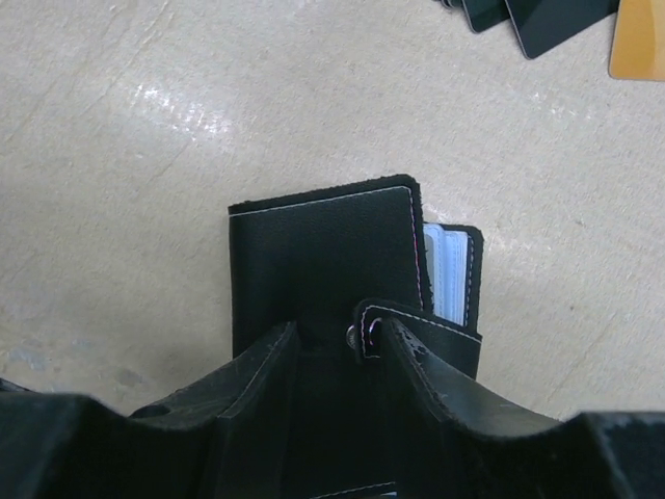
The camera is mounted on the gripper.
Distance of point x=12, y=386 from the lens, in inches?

6.0 inches

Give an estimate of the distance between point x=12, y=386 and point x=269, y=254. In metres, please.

0.100 metres

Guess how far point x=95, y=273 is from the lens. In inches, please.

6.0 inches

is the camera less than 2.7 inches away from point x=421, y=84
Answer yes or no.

no

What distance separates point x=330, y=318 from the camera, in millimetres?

147 millimetres

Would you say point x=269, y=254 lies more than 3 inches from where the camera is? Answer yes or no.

yes

